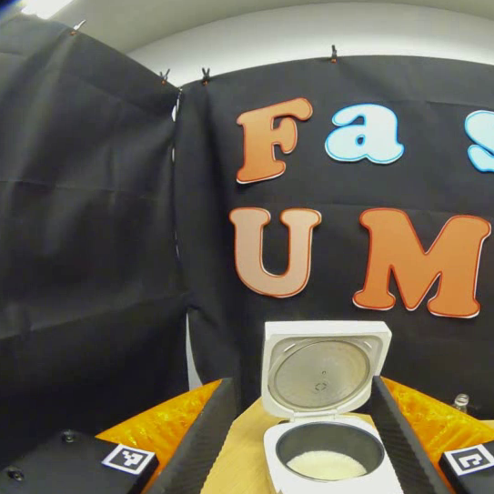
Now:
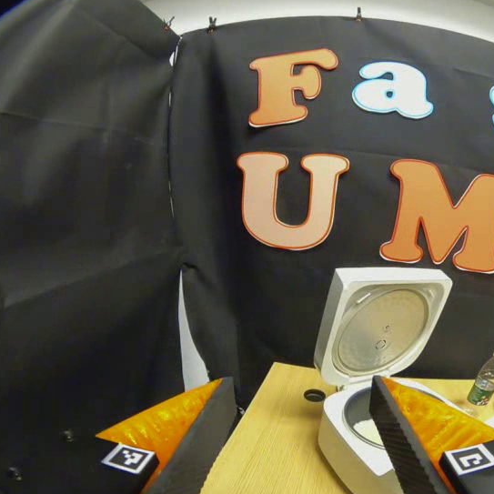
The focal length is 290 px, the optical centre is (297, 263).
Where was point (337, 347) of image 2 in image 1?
[275, 388]
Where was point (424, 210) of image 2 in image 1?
[394, 258]
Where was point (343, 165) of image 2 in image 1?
[316, 218]
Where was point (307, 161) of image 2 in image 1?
[285, 216]
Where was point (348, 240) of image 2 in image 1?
[326, 288]
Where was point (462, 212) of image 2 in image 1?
[434, 258]
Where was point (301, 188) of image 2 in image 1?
[282, 241]
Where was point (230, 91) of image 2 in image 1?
[223, 146]
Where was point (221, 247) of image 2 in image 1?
[224, 291]
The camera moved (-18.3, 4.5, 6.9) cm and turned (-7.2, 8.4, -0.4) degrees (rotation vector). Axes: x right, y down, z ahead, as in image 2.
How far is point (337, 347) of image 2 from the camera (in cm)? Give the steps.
In image 1: (275, 388)
Lens distortion: too large to triangulate
Depth ~ 43.9 cm
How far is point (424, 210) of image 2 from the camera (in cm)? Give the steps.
In image 1: (394, 258)
Lens distortion: too large to triangulate
Depth ~ 70.7 cm
